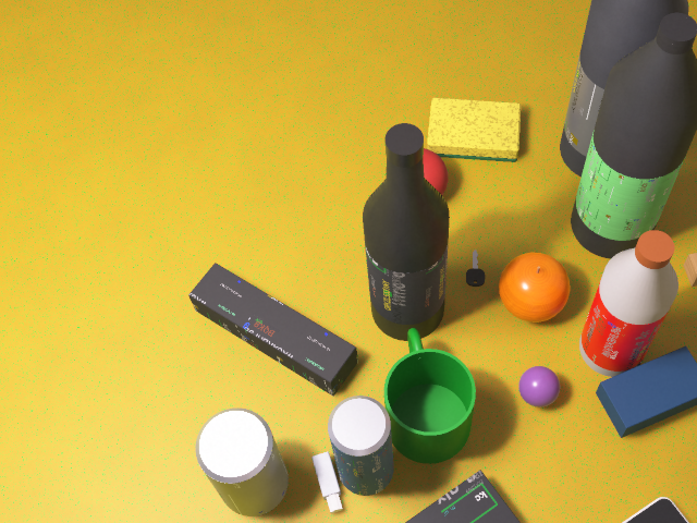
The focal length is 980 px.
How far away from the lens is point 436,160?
1.040 m

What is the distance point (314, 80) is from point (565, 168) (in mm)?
314

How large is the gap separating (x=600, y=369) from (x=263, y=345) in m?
0.336

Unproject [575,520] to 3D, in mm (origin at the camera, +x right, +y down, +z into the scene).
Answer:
(211, 240, 907)

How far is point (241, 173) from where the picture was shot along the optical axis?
1113mm

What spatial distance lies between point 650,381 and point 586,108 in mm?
280

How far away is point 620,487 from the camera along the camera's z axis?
919 millimetres

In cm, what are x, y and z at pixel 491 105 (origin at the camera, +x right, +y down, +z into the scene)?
(16.2, -17.7, 110.6)

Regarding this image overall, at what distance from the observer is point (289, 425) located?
0.969m

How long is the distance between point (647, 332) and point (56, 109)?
72.2 cm

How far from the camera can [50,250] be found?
42.55 inches

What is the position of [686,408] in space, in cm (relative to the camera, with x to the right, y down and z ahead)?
(32.8, 14.2, 94.4)

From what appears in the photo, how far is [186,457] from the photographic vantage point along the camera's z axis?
961mm

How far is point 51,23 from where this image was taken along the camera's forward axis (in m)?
1.236

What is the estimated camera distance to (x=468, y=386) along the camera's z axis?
35.64 inches

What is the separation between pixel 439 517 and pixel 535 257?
269 millimetres

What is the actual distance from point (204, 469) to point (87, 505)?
7.07 inches

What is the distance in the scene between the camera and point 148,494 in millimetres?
946
